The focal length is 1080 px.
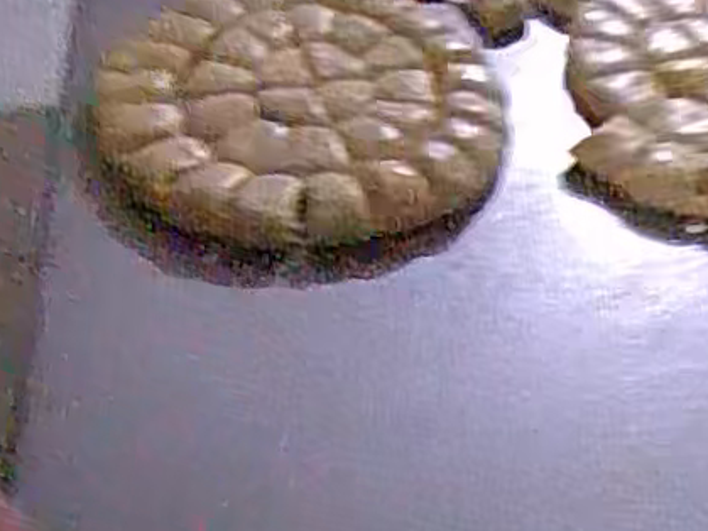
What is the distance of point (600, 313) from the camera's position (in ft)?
1.935

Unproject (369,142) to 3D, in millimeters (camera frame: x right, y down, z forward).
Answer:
(9, -76, 668)

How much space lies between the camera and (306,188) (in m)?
0.650

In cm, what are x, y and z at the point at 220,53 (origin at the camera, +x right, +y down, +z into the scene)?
(-9.5, -15.0, 76.7)

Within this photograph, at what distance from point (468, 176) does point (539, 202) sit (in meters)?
0.046

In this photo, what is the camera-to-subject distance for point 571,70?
74.9 cm

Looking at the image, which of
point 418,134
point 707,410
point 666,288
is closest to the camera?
point 707,410

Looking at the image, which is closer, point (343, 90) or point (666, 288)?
point (666, 288)

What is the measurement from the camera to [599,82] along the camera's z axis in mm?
729

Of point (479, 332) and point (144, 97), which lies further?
point (144, 97)

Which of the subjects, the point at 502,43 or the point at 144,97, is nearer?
the point at 144,97

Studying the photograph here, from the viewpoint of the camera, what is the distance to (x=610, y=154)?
2.194ft

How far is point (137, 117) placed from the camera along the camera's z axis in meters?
0.700

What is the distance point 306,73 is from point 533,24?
0.186 m

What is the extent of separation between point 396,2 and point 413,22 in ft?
0.089

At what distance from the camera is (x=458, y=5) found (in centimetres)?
81.9

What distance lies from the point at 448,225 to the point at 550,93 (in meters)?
0.157

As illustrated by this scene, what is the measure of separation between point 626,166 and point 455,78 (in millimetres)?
130

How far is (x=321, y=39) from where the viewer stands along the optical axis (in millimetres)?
766

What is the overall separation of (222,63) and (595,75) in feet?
0.837

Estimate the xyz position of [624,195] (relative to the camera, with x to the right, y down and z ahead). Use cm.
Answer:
(16.6, -4.3, 66.3)

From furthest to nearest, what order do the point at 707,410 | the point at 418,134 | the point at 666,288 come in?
the point at 418,134 > the point at 666,288 > the point at 707,410

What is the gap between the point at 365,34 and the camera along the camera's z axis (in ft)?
2.532
